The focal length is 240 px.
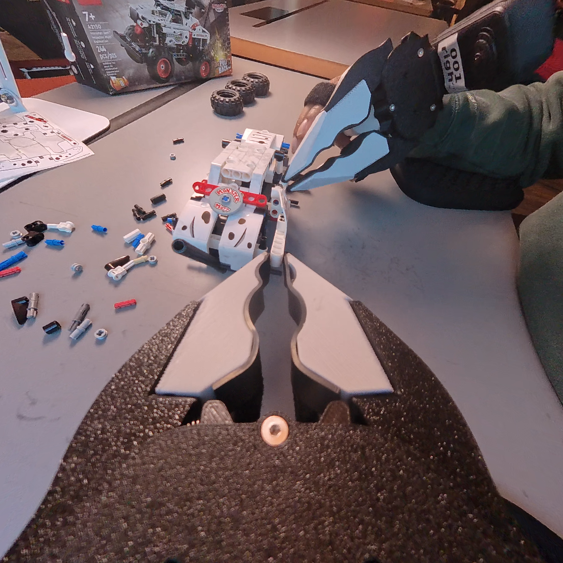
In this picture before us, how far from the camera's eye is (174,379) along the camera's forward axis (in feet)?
0.219

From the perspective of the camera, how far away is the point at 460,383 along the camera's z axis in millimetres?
192

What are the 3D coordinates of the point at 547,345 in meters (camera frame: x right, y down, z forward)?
(0.233, 0.057, 0.208)

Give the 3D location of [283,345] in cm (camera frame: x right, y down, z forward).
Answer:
(0.1, 5.3, 19.5)

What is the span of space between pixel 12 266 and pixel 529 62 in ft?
1.341

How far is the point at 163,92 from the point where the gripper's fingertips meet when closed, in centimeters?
50.1

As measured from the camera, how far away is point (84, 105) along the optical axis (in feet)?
1.270

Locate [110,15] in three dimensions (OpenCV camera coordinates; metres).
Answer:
(-0.257, -0.402, 0.356)

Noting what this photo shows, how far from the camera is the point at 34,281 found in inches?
8.02

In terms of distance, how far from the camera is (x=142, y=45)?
40.0cm

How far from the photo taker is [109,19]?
357mm

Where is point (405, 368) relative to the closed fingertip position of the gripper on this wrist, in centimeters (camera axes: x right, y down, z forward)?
(3.7, 4.0, -8.2)

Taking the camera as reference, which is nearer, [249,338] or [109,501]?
[109,501]

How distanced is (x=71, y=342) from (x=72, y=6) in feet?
1.559

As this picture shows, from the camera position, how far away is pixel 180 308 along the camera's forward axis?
204mm

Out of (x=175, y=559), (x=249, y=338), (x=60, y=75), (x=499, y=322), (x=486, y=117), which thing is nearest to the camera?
(x=175, y=559)

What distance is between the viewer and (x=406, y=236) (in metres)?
0.288

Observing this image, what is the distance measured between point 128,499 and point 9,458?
0.176 m

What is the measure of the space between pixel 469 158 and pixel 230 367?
40.2 centimetres

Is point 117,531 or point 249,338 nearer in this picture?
point 117,531

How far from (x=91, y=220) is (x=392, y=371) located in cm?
30.8

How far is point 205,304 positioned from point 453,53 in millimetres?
258

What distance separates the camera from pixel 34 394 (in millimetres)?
158

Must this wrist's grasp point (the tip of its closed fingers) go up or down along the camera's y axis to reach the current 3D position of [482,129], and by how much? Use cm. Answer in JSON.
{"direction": "up", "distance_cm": 16.9}

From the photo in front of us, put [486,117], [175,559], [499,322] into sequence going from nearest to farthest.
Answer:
[175,559]
[499,322]
[486,117]

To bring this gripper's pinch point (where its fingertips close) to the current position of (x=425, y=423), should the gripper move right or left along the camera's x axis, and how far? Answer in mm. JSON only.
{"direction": "right", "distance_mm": 35}

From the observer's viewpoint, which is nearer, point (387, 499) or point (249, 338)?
point (387, 499)
